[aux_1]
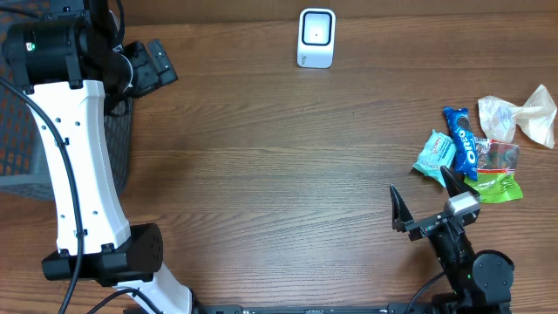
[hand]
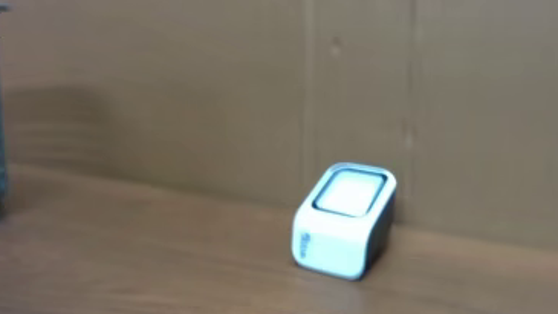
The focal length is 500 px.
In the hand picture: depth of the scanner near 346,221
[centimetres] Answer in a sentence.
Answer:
I'd estimate 53 centimetres.
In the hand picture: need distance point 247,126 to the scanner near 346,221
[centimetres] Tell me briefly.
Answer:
Looks like 27 centimetres.
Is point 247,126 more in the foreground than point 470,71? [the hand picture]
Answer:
No.
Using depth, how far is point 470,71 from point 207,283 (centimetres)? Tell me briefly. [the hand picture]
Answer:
About 39 centimetres.
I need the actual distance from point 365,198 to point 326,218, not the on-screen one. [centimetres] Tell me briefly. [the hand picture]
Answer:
About 5 centimetres apart.
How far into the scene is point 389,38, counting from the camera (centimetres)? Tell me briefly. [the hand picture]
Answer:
61 centimetres.
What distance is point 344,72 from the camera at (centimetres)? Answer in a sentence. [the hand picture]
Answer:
It's about 65 centimetres away.
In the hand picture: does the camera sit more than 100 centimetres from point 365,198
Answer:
No.
